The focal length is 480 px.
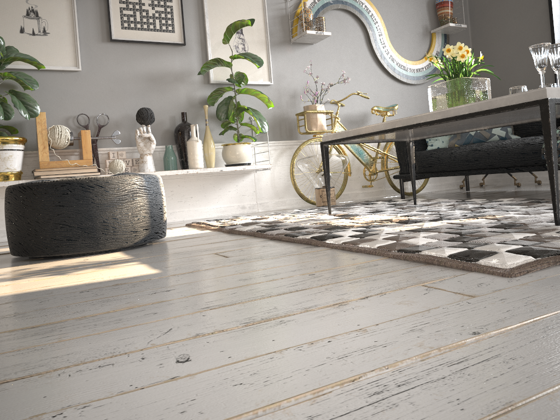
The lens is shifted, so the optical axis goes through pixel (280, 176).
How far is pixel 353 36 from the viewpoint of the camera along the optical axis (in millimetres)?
4695

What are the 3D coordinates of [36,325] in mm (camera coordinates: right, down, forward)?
(-508, 310, 1012)

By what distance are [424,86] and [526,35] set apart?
1093 millimetres

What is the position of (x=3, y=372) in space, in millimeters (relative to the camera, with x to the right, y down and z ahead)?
(-424, 300, 741)

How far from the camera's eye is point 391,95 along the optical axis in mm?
4890

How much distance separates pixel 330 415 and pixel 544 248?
3.12 feet

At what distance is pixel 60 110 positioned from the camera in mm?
3440

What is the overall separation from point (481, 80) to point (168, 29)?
245 cm

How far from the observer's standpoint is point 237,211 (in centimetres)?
403

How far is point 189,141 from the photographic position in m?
3.59

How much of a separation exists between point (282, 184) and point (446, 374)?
3650 mm

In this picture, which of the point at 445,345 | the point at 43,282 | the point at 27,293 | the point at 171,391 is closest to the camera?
the point at 171,391

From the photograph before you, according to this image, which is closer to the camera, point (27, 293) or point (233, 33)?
point (27, 293)

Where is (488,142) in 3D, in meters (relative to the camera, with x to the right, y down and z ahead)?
(1.53, -0.25, 3.55)

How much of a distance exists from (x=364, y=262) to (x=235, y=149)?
2.46 m

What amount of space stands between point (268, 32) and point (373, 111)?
120cm

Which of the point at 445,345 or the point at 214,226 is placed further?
the point at 214,226

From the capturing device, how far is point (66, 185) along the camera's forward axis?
205 cm

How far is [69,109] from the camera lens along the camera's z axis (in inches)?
137

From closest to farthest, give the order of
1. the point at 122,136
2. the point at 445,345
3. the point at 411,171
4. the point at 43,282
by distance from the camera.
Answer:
the point at 445,345, the point at 43,282, the point at 411,171, the point at 122,136

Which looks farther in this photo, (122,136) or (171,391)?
(122,136)

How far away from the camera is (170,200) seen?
3781 millimetres

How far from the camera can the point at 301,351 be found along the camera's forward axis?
72cm
